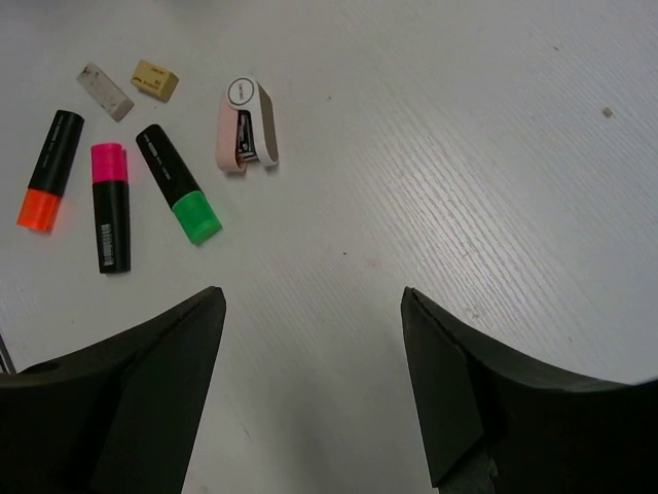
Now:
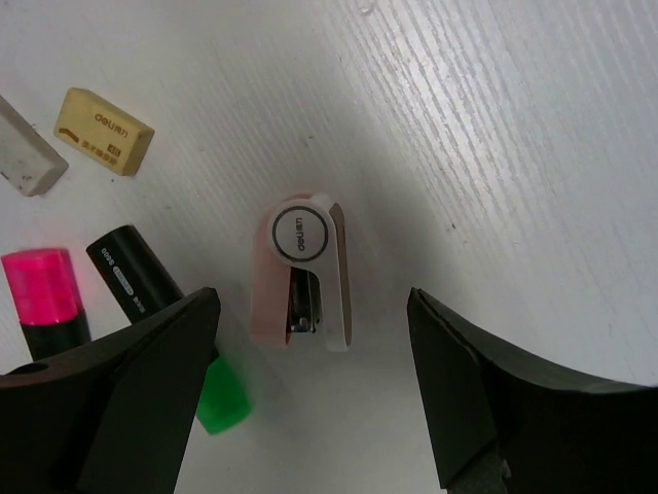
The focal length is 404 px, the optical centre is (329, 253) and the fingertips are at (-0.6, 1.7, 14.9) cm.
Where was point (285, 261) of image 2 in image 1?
[233, 106]
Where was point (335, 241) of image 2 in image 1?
[257, 91]
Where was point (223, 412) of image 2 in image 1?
[200, 221]
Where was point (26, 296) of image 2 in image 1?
[98, 167]
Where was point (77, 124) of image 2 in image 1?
[142, 73]
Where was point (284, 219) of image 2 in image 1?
[233, 85]
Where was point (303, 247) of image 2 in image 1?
[242, 97]
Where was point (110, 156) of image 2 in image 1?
[155, 86]
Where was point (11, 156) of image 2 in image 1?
[108, 95]
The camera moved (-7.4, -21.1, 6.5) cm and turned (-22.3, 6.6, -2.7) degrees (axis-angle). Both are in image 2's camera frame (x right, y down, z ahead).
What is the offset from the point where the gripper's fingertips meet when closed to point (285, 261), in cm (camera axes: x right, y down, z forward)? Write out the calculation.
In image 1: (233, 106)
Lens distortion: small
Corrected for the turn = (233, 106) rotated by (22.3, -6.6, 2.7) degrees = (161, -135)
Shift in y = -135 - 261 = -396 px
Pixels from centre = -135 - 253 = -388 px
Depth = (focal length × move down - pixels from centre × move ahead) / shift = (404 × (-21.1) - (-388) × 6.5) / (-396) = (-8524.4 - (-2522)) / (-396) = -6002.4 / (-396) = 15.2 cm
Right of the camera = (x - centre x) × depth / focal length = (285 - 329) × 15.2 / 404 = -1.7 cm
Down from the camera = (y - centre y) × depth / focal length = (261 - 253) × 15.2 / 404 = 0.3 cm
Offset = (right, down, depth) - fingertips = (-1.7, 0.3, 15.2) - (-0.6, 1.7, 14.9) = (-1.1, -1.4, 0.3) cm
Between the fingers? maybe
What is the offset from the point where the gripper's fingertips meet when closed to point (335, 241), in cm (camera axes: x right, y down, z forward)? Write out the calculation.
In image 1: (257, 91)
Lens distortion: small
Corrected for the turn = (257, 91) rotated by (22.3, -6.6, 2.7) degrees = (192, -156)
Shift in y = -156 - 241 = -397 px
Pixels from centre = -156 - 253 = -409 px
Depth = (focal length × move down - pixels from centre × move ahead) / shift = (404 × (-21.1) - (-409) × 6.5) / (-397) = (-8524.4 - (-2658.5)) / (-397) = -5865.9 / (-397) = 14.8 cm
Right of the camera = (x - centre x) × depth / focal length = (335 - 329) × 14.8 / 404 = 0.2 cm
Down from the camera = (y - centre y) × depth / focal length = (241 - 253) × 14.8 / 404 = -0.4 cm
Offset = (right, down, depth) - fingertips = (0.2, -0.4, 14.8) - (-0.6, 1.7, 14.9) = (0.8, -2.1, -0.1) cm
Between the fingers? no
